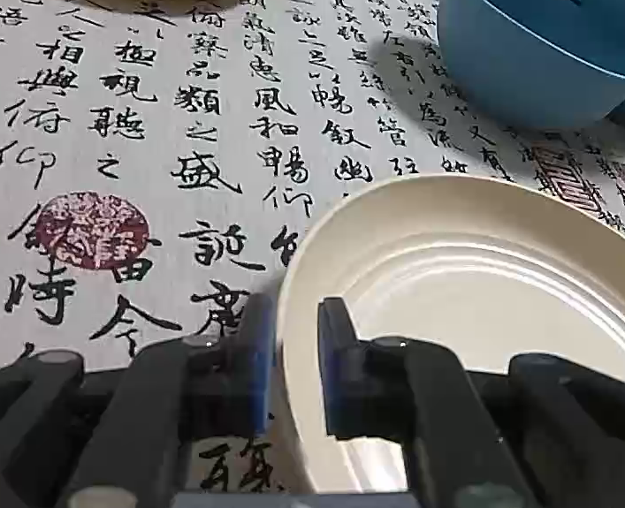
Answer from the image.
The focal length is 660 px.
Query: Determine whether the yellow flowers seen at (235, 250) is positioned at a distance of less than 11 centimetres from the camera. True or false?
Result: Can't see any yellow flowers.
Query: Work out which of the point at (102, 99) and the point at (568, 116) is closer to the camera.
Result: point at (102, 99)
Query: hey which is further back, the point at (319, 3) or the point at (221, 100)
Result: point at (319, 3)
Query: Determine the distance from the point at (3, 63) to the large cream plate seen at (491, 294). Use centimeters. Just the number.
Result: 23.6
